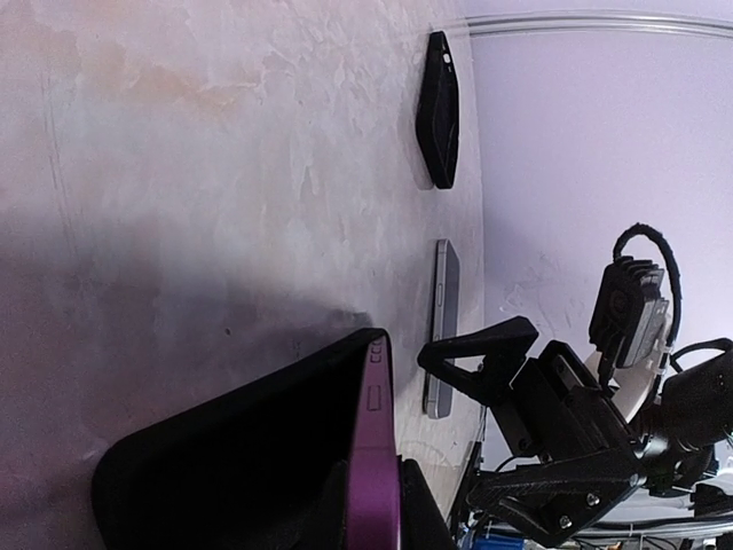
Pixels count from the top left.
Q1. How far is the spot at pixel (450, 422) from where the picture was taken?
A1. About 40.1 cm.

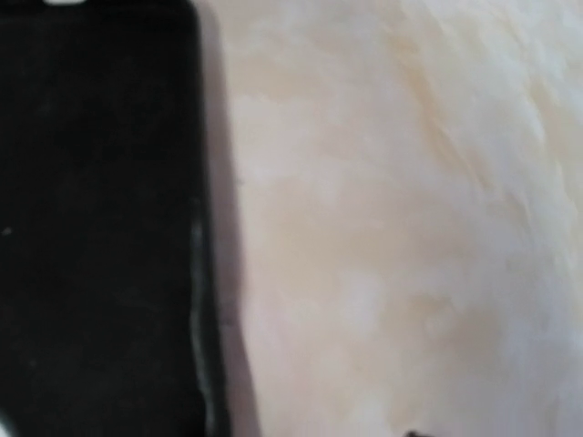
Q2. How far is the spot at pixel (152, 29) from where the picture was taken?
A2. About 12.4 cm.

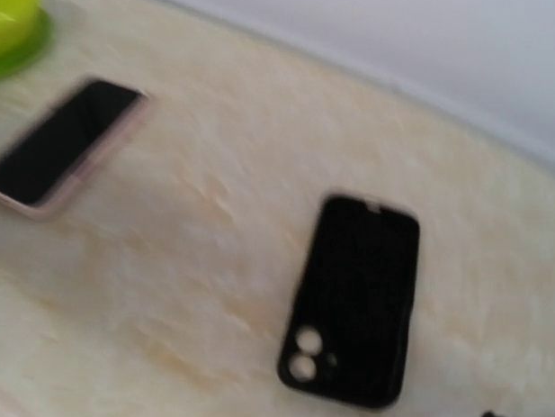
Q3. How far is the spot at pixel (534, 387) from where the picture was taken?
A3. About 27.2 cm.

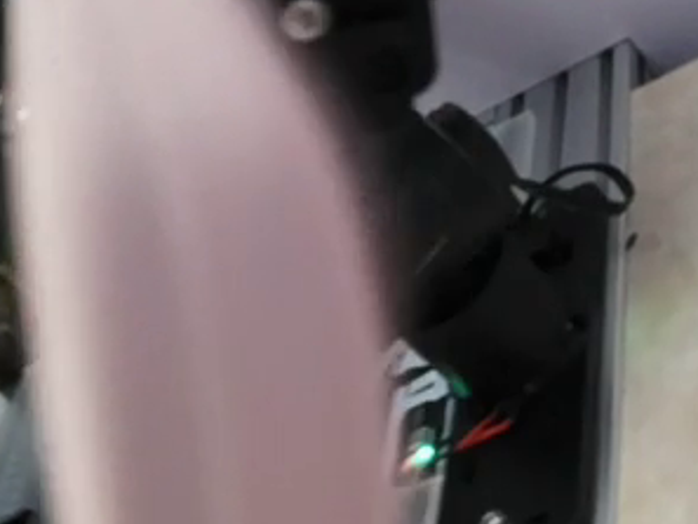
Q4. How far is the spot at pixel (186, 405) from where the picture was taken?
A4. About 4.0 cm.

